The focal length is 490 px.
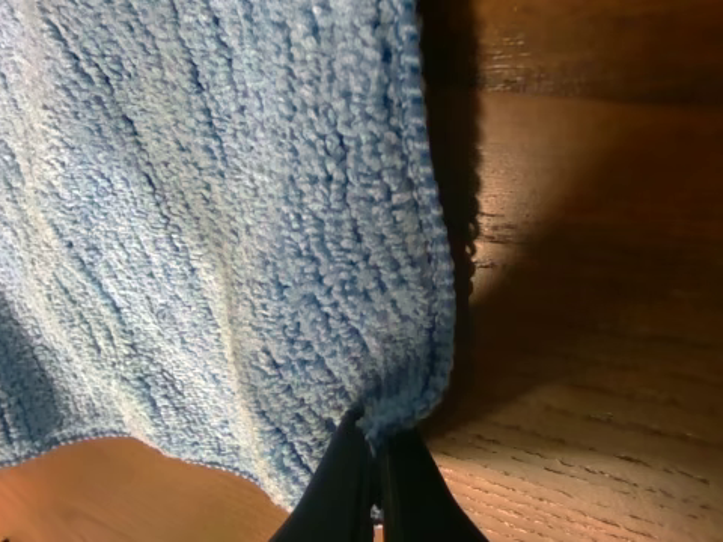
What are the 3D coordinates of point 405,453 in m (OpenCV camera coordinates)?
(0.007, 0.027, 0.073)

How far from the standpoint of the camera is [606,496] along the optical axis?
0.079m

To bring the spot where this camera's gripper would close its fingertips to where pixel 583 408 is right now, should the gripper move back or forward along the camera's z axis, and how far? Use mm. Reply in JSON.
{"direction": "back", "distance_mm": 21}

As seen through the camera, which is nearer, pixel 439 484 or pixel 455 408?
pixel 439 484

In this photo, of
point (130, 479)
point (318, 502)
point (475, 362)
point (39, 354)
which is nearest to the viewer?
point (318, 502)

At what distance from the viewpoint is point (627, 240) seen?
62mm

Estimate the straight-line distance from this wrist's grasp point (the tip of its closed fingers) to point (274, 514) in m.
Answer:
0.068

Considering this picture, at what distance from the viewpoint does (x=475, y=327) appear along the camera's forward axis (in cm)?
7.9

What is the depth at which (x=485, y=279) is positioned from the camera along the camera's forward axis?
74 millimetres

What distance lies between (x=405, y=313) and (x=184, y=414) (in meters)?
0.080

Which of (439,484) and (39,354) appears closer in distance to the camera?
(439,484)

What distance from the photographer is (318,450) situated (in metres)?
0.105

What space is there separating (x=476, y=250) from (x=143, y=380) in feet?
0.334

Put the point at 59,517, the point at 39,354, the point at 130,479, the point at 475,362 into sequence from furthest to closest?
the point at 59,517 → the point at 130,479 → the point at 39,354 → the point at 475,362

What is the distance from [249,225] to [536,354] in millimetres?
53

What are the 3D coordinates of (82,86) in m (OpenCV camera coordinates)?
(-0.054, -0.036, 0.094)

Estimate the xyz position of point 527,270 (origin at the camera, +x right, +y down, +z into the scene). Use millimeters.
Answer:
(24, 0, 70)

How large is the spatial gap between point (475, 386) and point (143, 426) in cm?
10.0

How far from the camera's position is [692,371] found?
6.4cm

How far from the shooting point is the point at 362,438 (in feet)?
0.260

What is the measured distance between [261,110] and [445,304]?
42mm

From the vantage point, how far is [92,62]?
89 millimetres

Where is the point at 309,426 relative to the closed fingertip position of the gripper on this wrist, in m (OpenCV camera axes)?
(-0.012, -0.002, 0.008)

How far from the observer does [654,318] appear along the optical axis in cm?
6.4

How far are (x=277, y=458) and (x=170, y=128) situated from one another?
7.4 centimetres

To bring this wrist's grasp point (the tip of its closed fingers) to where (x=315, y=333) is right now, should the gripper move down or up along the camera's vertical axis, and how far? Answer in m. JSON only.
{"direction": "up", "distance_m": 0.023}
